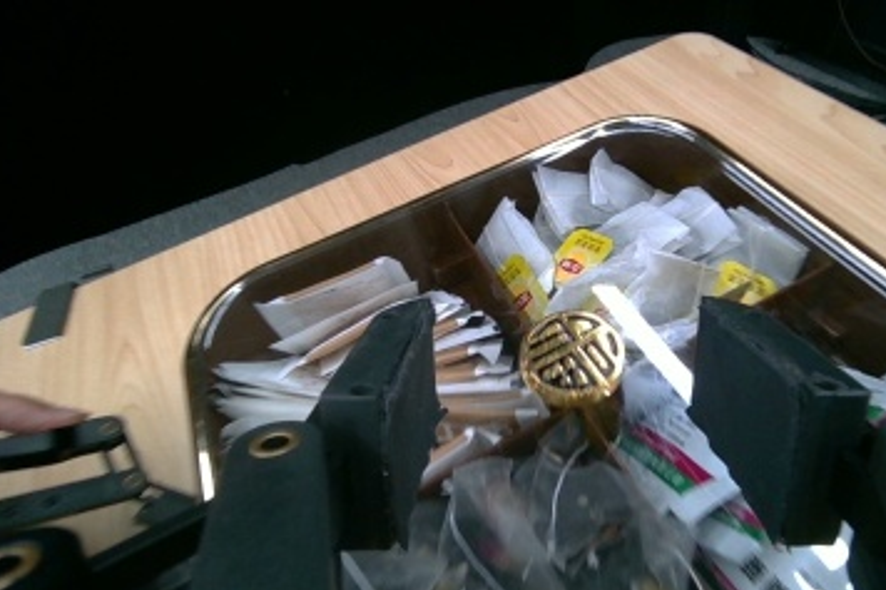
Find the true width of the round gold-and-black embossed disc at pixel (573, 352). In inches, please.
Just about 1.2 in.
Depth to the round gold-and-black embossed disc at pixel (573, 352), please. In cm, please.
It's 16.8 cm away.
